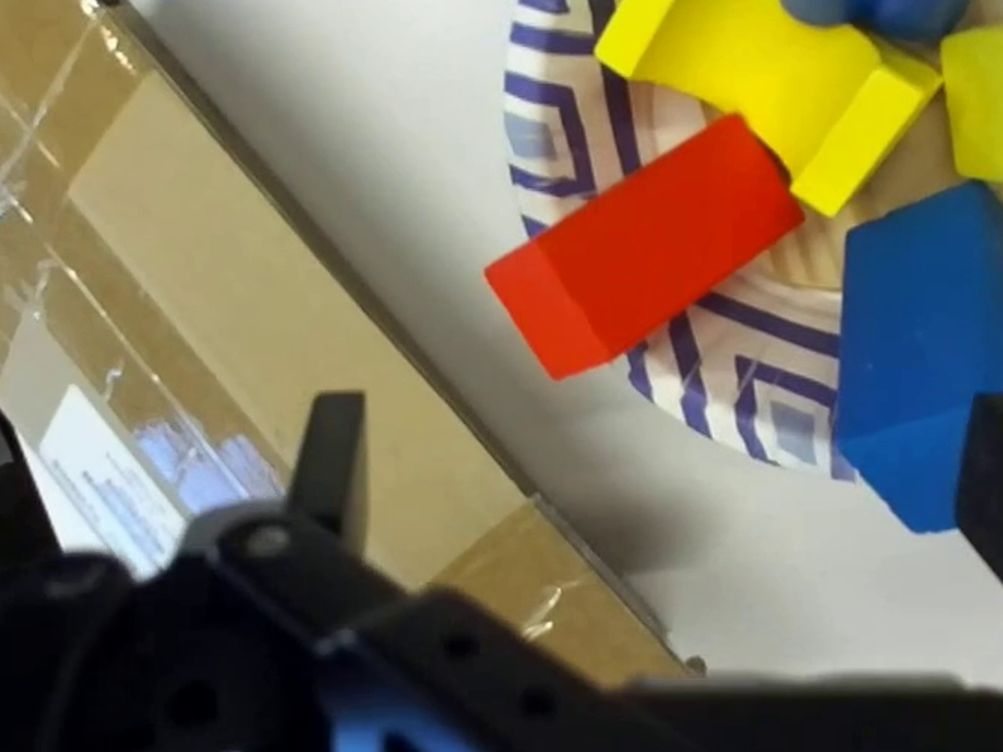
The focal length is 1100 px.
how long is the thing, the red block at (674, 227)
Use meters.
close to 0.064 meters
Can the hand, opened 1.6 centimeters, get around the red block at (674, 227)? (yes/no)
no
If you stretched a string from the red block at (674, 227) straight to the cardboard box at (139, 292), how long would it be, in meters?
It's about 0.143 meters.
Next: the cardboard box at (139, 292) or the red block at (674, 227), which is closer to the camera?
The nearer one is the red block.
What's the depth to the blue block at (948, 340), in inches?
Maybe 7.6 inches.
